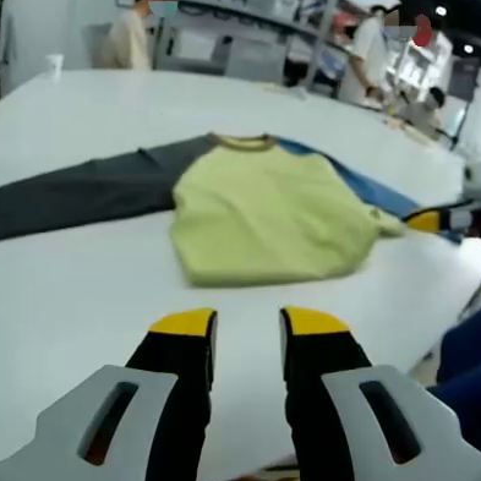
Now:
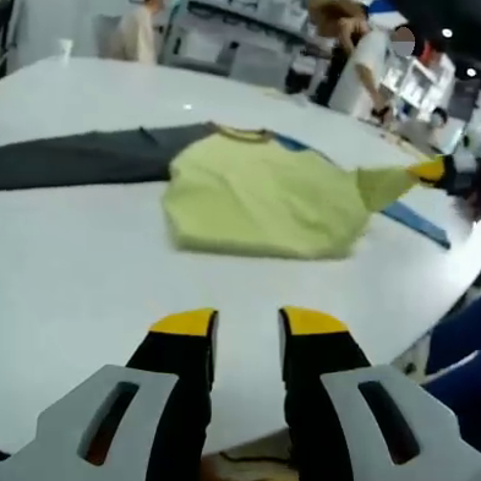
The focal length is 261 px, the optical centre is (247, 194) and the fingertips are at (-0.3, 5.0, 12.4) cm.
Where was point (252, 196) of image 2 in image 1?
[260, 218]
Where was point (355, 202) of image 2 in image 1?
[365, 215]
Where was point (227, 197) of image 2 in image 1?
[235, 223]
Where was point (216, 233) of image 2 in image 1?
[227, 264]
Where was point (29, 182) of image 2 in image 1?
[34, 227]
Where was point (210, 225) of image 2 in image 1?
[221, 256]
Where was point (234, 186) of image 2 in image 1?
[240, 208]
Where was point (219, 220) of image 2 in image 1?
[228, 250]
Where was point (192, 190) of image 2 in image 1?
[199, 218]
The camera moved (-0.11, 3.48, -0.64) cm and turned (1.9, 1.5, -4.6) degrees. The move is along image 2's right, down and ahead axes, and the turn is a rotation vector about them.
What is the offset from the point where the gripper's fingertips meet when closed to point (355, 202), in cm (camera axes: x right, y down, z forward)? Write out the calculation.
In image 1: (365, 215)
Lens distortion: small
Without the rotation = (365, 215) rotated by (-1.9, -1.5, 4.6) degrees = (355, 233)
Parallax in y = 233 − 202 = 31 px
Pixels from centre = 233 − 194 = 39 px
Depth = (focal length × move down − pixels from centre × move ahead) ÷ parallax = (261 × 3.48 − 39 × (-0.64)) ÷ 31 = (908.28 − (-24.96)) ÷ 31 = 933.24 ÷ 31 = 30.1 cm
Right of the camera ≈ 13.3 cm
Down from the camera ≈ 1.0 cm
Offset = (right, down, depth) − fingertips = (13.3, 1.0, 30.1) − (-0.3, 5.0, 12.4) = (13.6, -4.0, 17.7) cm
If I closed now, would that point be between the fingertips? no
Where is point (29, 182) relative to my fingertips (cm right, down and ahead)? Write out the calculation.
In image 1: (34, 227)
Lens distortion: too large to triangulate
Depth ≈ 20.0 cm
Right of the camera ≈ -22.5 cm
Down from the camera ≈ -1.1 cm
Offset = (right, down, depth) − fingertips = (-22.5, -1.1, 20.0) − (-0.3, 5.0, 12.4) = (-22.2, -6.1, 7.6) cm
If I closed now, would that point be between the fingertips? no
